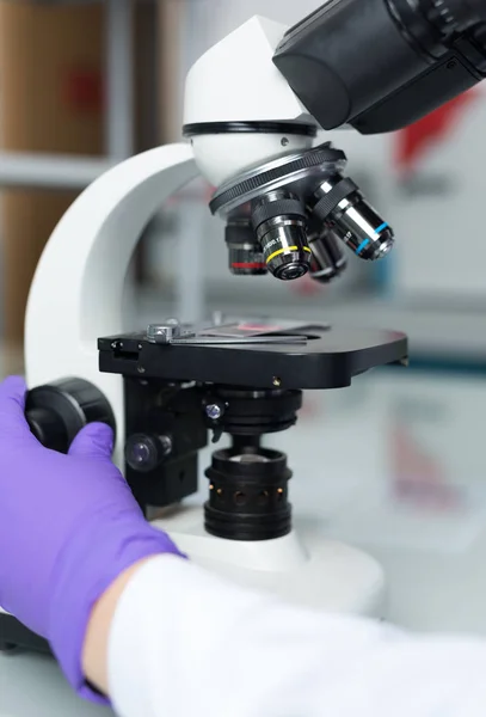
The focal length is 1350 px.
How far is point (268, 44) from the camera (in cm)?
57.5
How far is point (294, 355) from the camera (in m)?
0.563
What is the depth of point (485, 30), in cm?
53.9
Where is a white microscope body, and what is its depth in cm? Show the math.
Position in the image: (102, 280)
Opposite edges: (192, 69), (240, 581)
Apparent span = sqrt((240 - 192)**2 + (581 - 69)**2) = 514 px
True span ~ 23.8 cm
Distance from the camera = focal length * true span / apparent span = 1350 * 23.8 / 514 = 62.5 cm
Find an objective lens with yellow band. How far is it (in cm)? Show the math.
Position in the image: (282, 234)
Opposite edges: (272, 191), (293, 279)
Apparent span = sqrt((293 - 272)**2 + (279 - 191)**2) = 90 px
True span ~ 3.7 cm
Distance from the camera = focal length * true span / apparent span = 1350 * 3.7 / 90 = 55.5 cm
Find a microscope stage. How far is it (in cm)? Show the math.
Position in the image: (256, 360)
Opposite edges: (100, 357), (406, 353)
Apparent span = sqrt((406 - 100)**2 + (357 - 353)**2) = 306 px
True span ~ 13.2 cm
Distance from the camera = focal length * true span / apparent span = 1350 * 13.2 / 306 = 58.2 cm
